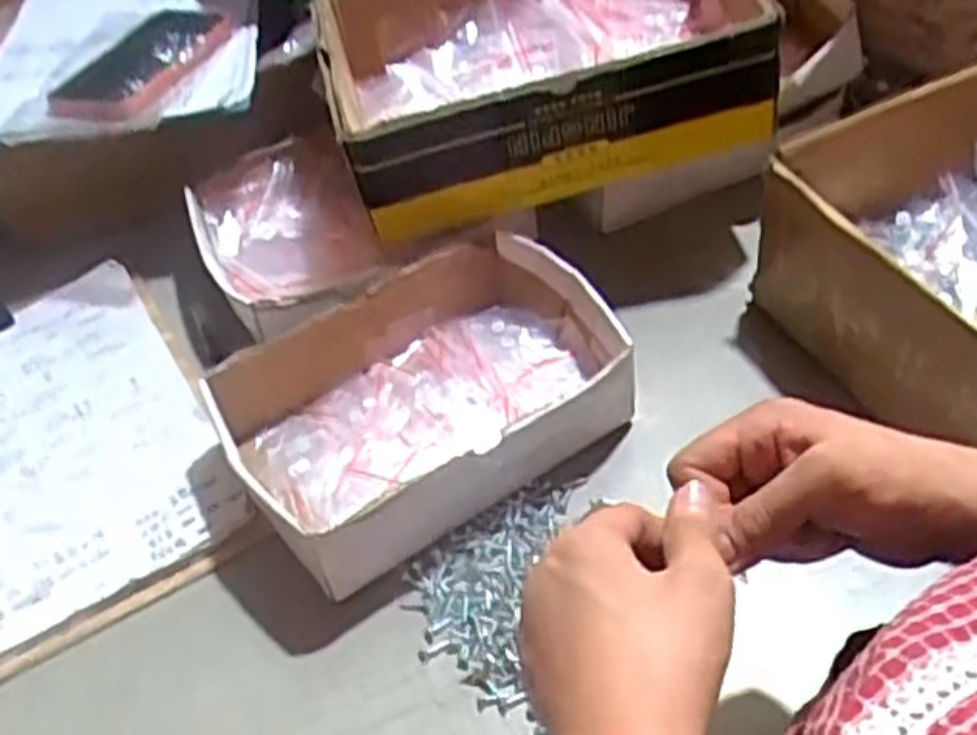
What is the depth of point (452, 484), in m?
0.627
